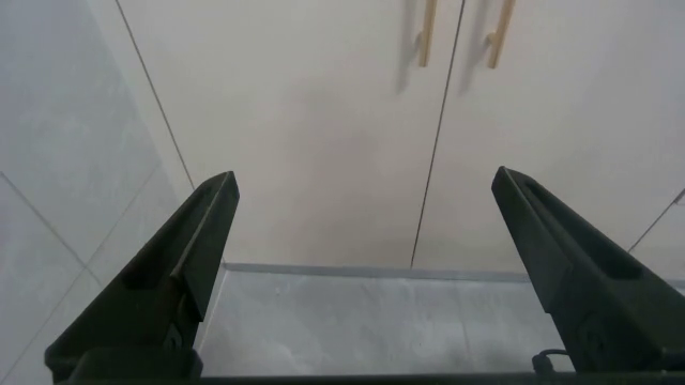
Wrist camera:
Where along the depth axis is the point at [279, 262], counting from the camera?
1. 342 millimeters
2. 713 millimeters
2. 713 millimeters
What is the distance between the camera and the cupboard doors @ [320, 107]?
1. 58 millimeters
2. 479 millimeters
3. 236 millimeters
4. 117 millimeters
2. 479 millimeters
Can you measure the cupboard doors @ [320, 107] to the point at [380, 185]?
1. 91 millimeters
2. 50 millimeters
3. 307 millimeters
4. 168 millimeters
4. 168 millimeters
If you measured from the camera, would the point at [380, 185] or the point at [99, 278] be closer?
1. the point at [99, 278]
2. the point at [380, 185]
1. the point at [99, 278]
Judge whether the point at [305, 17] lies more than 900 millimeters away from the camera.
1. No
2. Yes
1. No
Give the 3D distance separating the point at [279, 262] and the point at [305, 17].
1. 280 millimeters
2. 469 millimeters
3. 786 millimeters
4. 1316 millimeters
2. 469 millimeters
